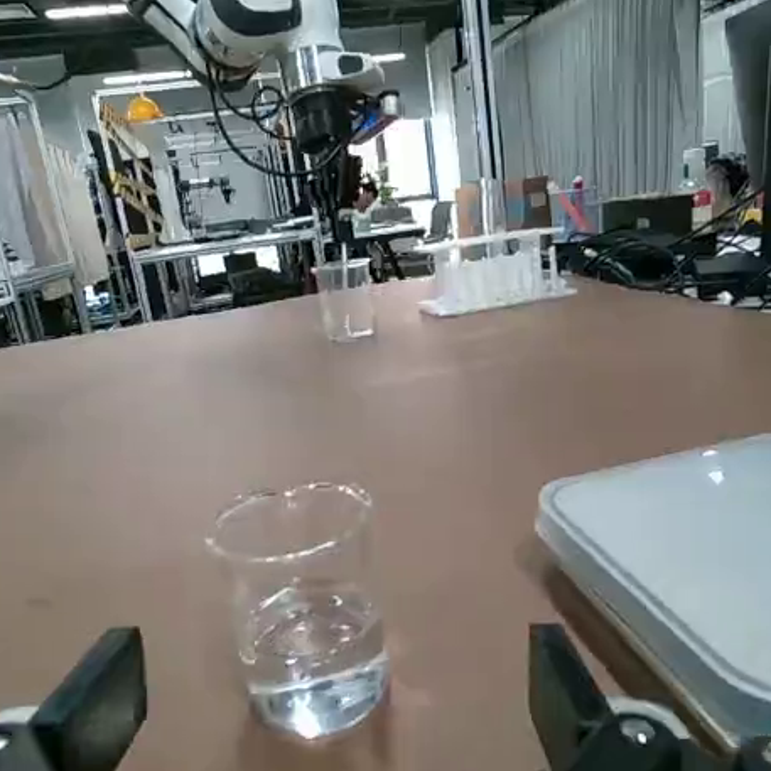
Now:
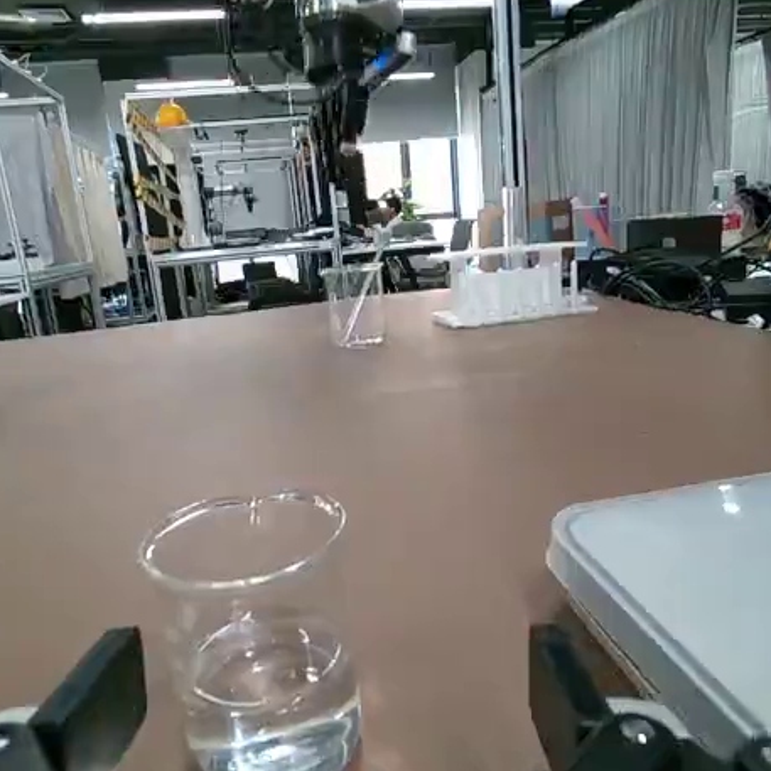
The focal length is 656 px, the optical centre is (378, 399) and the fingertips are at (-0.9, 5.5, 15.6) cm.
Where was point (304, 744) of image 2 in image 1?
[347, 685]
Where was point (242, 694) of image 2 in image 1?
[291, 648]
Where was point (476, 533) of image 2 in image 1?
[473, 510]
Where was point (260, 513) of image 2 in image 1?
[296, 501]
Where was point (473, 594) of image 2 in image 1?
[473, 562]
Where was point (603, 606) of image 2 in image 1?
[589, 568]
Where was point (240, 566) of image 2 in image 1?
[284, 544]
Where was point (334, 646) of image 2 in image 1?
[364, 608]
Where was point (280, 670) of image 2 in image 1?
[320, 629]
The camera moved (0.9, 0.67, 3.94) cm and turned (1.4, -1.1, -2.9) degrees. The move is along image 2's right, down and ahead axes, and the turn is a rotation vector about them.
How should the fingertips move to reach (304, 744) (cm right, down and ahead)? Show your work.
Same point in image 1: (347, 685)
Lens distortion: small
With the camera's turn undone = (347, 685) rotated by (-1.4, 1.1, 2.9) degrees = (344, 702)
Disparity in y = 702 - 744 = -42 px
Pixels from centre = 702 - 399 = 303 px
Depth = (focal length * move down - pixels from centre * move ahead) / disparity = (656 * 0.67 - 303 * 3.94) / (-42) = (439.52 - 1193.82) / (-42) = -754.3 / (-42) = 18.0 cm
Right of the camera = (x - centre x) * depth / focal length = (304 - 378) * 18.0 / 656 = -2.0 cm
Down from the camera = (y - centre y) * depth / focal length = (744 - 399) * 18.0 / 656 = 9.5 cm
Offset = (right, down, depth) - fingertips = (-2.0, 9.5, 18.0) - (-0.9, 5.5, 15.6) = (-1.1, 4.0, 2.4) cm
Between the fingers? no
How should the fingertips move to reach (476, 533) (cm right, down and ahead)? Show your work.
Same point in image 1: (473, 510)
Lens distortion: small
With the camera's turn undone = (473, 510) rotated by (-1.4, 1.1, 2.9) degrees = (480, 532)
Disparity in x = 480 - 476 = 4 px, too small to triangulate
Depth: about 32.2 cm
Right of the camera = (x - centre x) * depth / focal length = (476 - 378) * 32.2 / 656 = 4.8 cm
Down from the camera = (y - centre y) * depth / focal length = (533 - 399) * 32.2 / 656 = 6.6 cm
Offset = (right, down, depth) - fingertips = (4.8, 6.6, 32.2) - (-0.9, 5.5, 15.6) = (5.7, 1.1, 16.6) cm
Between the fingers? no
